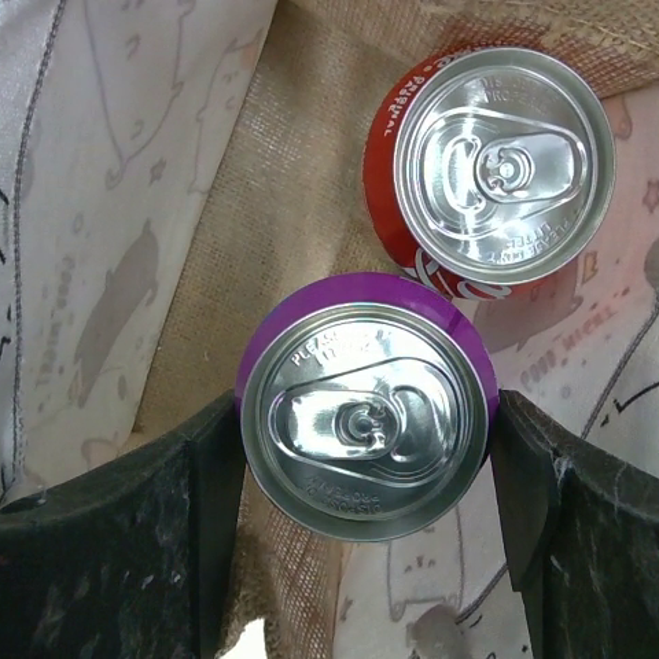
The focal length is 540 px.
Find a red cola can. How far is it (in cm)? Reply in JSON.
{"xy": [490, 164], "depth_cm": 12.2}
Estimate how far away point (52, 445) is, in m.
0.143
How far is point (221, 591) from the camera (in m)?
0.115
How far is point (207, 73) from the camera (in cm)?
17.2
